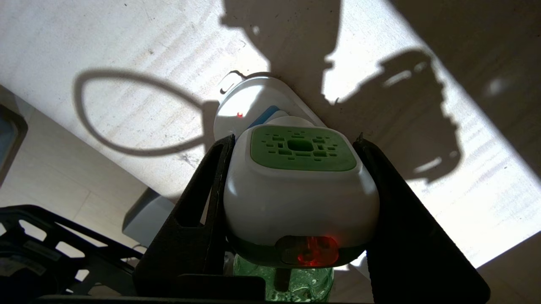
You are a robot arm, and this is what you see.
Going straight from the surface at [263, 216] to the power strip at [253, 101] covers 10 cm.
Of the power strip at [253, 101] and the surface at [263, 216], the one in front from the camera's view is the surface at [263, 216].
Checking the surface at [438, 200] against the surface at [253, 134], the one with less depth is the surface at [253, 134].
